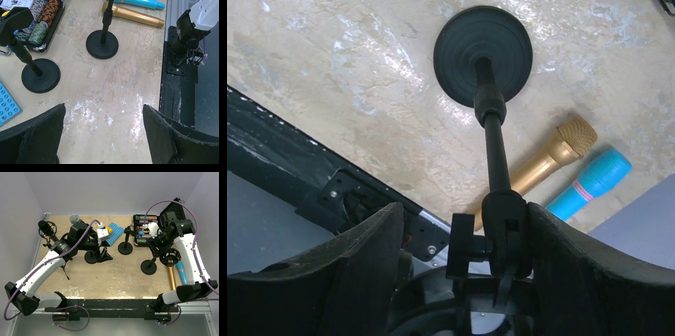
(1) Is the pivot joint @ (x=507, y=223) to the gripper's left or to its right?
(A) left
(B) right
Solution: B
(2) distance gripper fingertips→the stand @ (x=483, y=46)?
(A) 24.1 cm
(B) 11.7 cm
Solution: A
